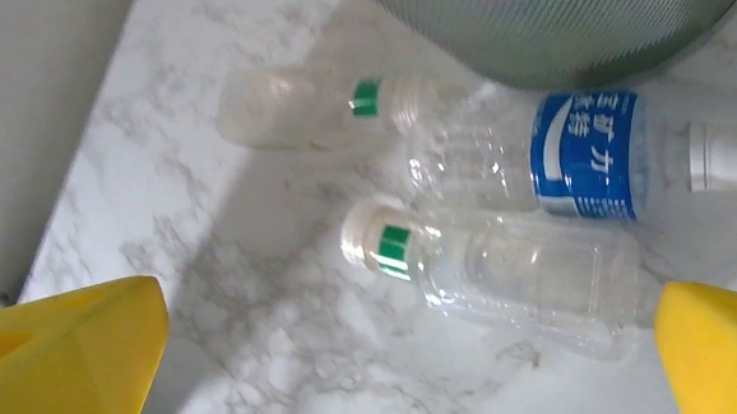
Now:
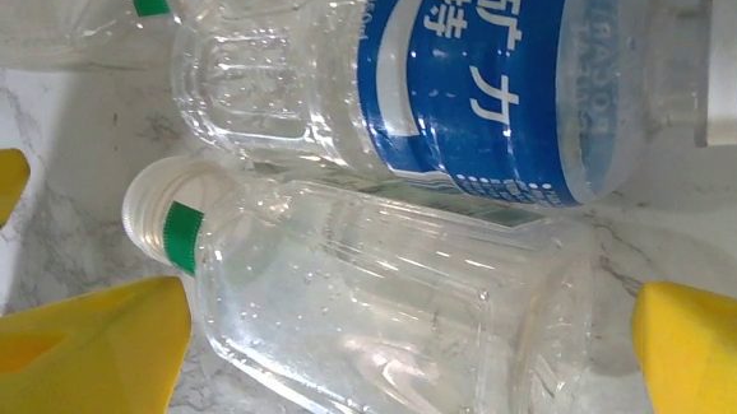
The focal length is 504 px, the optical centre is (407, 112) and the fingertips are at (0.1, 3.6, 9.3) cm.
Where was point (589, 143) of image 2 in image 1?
[640, 186]
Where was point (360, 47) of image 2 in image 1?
[533, 138]
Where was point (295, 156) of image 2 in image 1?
[479, 194]
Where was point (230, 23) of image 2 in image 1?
[448, 125]
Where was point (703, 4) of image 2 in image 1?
[686, 129]
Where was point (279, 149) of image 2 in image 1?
[471, 191]
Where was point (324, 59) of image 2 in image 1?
[507, 144]
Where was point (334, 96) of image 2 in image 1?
[511, 162]
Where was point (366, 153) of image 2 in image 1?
[525, 190]
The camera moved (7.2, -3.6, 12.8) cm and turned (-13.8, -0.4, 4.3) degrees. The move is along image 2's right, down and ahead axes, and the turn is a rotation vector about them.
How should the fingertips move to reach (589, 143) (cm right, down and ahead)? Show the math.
In image 1: (640, 186)
Lens distortion: small
Corrected for the turn = (640, 186) rotated by (13.8, 0.4, -4.3) degrees = (644, 46)
Parallax in y = 46 - 143 = -97 px
Pixels from centre = 46 - 112 = -66 px
Depth = (focal length · move down - pixels from centre · move ahead) / parallax = (504 · (-3.6) - (-66) · 12.8) / (-97) = (-1814.4 - (-844.8)) / (-97) = -969.6 / (-97) = 10.0 cm
Right of the camera = (x - centre x) · depth / focal length = (589 - 407) · 10.0 / 504 = 3.6 cm
Down from the camera = (y - centre y) · depth / focal length = (143 - 112) · 10.0 / 504 = 0.6 cm
Offset = (right, down, depth) - fingertips = (3.6, 0.6, 10.0) - (0.1, 3.6, 9.3) = (3.5, -3.0, 0.7) cm
Between the fingers? no
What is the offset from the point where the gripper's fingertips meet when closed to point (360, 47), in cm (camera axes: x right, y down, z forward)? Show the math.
In image 1: (533, 138)
Lens distortion: small
Corrected for the turn = (533, 138) rotated by (13.8, 0.4, -4.3) degrees = (536, 5)
Parallax in x = 536 - 360 = 176 px
Pixels from centre = 536 - 407 = 129 px
Depth = (focal length · move right - pixels from centre · move ahead) / parallax = (504 · 7.2 - 129 · 12.8) / 176 = (3628.8 - 1651.2) / 176 = 1977.6 / 176 = 11.2 cm
Right of the camera = (x - centre x) · depth / focal length = (360 - 407) · 11.2 / 504 = -1.0 cm
Down from the camera = (y - centre y) · depth / focal length = (47 - 112) · 11.2 / 504 = -1.4 cm
Offset = (right, down, depth) - fingertips = (-1.0, -1.4, 11.2) - (0.1, 3.6, 9.3) = (-1.1, -5.0, 1.9) cm
Between the fingers? no
